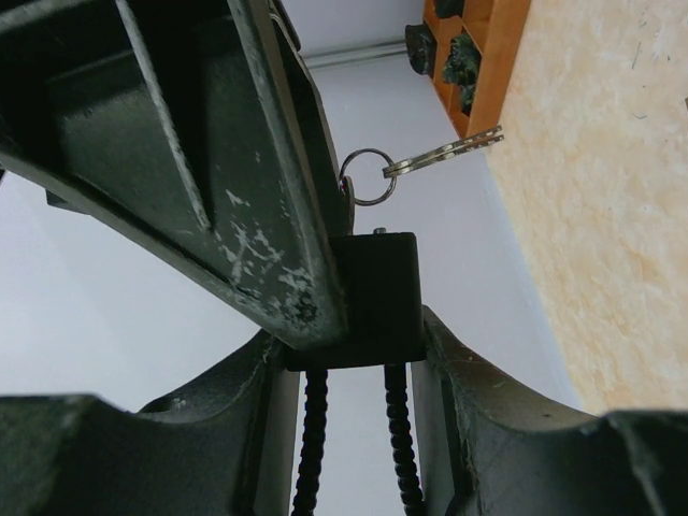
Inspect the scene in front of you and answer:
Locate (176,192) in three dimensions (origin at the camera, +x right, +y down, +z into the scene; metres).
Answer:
(-0.036, -0.014, 0.100)

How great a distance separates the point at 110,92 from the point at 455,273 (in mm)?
712

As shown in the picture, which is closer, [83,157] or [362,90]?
[83,157]

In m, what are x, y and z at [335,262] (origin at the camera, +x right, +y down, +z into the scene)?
(-0.002, 0.001, 0.106)

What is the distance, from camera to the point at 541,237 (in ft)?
2.211

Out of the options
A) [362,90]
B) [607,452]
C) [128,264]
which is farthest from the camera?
[362,90]

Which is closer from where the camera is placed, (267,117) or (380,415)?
(267,117)

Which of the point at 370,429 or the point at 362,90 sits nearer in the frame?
the point at 370,429

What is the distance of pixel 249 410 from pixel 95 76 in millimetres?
81

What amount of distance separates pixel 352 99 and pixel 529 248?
1.423 feet

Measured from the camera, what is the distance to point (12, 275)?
781 millimetres

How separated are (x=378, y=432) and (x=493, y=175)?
1.521 feet

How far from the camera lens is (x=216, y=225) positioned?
98 mm

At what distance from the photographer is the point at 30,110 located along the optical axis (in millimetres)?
102

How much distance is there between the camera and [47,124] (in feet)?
0.342

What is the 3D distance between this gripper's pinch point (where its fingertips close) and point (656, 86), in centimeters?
41.4

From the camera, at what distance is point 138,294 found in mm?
767

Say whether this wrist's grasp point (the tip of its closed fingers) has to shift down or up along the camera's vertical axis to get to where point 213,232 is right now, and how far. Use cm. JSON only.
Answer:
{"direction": "up", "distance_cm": 2.5}

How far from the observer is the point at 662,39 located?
387 millimetres

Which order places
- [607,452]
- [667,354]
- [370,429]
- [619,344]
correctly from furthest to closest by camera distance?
[370,429]
[619,344]
[667,354]
[607,452]

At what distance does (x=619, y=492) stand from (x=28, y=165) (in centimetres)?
11.2

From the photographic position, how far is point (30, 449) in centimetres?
3.2

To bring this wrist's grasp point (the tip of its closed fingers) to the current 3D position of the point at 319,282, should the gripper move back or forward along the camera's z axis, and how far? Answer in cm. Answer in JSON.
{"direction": "back", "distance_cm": 5.4}

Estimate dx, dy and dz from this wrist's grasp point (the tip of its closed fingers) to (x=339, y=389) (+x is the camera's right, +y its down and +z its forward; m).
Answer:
(-0.011, 0.182, 0.560)

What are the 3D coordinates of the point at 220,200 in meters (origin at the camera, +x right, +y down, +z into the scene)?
(-0.026, -0.012, 0.098)

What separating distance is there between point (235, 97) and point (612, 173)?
19.78 inches

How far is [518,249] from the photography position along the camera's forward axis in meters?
0.755
